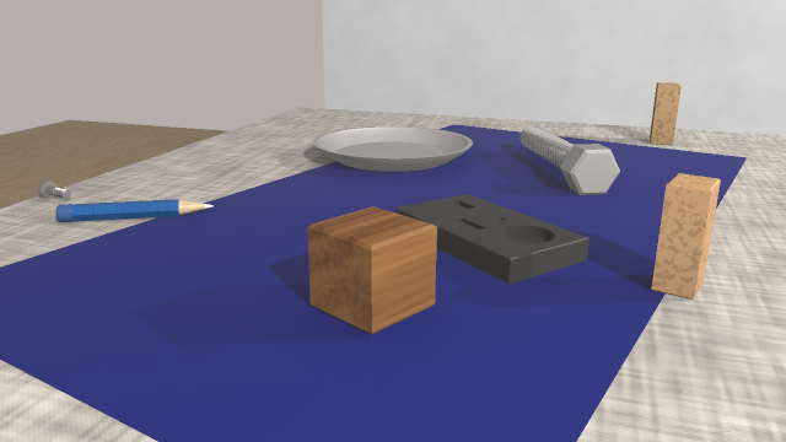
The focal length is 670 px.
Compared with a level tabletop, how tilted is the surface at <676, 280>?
About 90°
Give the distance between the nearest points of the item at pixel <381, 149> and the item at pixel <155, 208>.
About 5 inches
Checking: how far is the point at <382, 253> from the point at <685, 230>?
About 5 inches
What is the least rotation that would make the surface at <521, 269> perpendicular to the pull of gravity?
About 90°
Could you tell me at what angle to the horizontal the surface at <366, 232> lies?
About 0°
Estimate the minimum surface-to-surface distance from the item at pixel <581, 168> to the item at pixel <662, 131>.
About 5 inches
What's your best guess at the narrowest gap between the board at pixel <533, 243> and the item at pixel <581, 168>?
About 3 inches
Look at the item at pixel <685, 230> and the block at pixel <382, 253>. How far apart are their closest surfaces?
About 4 inches
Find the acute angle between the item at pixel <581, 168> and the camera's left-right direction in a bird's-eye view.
About 81°
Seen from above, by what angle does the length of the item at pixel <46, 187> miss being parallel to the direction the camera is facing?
About 58°
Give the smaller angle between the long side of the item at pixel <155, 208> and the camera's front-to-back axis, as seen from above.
About 79°
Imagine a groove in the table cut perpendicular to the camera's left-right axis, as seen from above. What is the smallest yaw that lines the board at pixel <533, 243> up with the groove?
About 34°
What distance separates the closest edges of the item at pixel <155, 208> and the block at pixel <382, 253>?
About 6 inches
